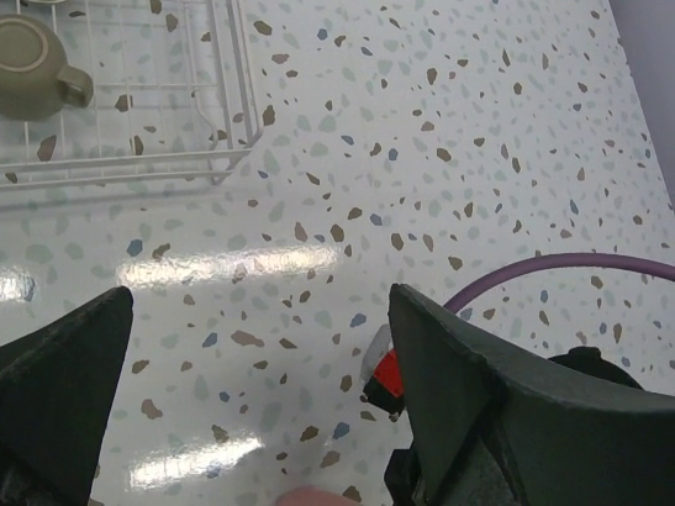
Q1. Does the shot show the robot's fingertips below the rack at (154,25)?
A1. Yes.

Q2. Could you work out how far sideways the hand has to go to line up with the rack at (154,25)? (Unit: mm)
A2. My estimate is 120 mm to the left.

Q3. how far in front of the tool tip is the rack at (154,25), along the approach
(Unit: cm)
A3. Still 37.2 cm.

